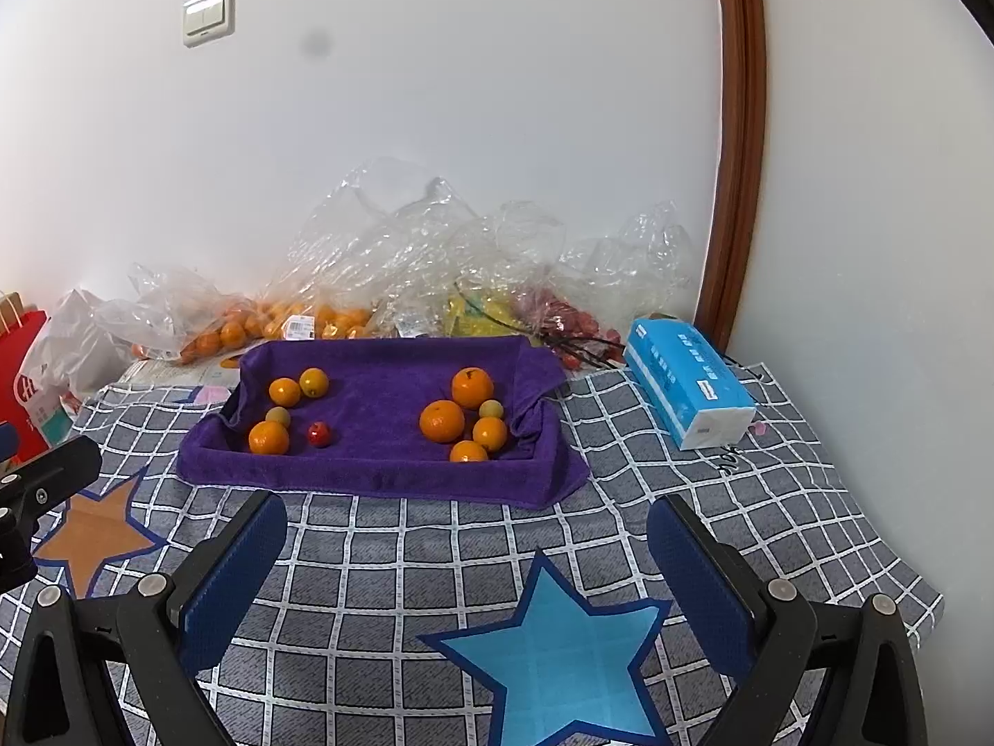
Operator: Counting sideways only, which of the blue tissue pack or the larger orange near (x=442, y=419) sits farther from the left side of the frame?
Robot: the blue tissue pack
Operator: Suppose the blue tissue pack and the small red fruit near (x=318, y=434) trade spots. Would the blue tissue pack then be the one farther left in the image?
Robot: yes
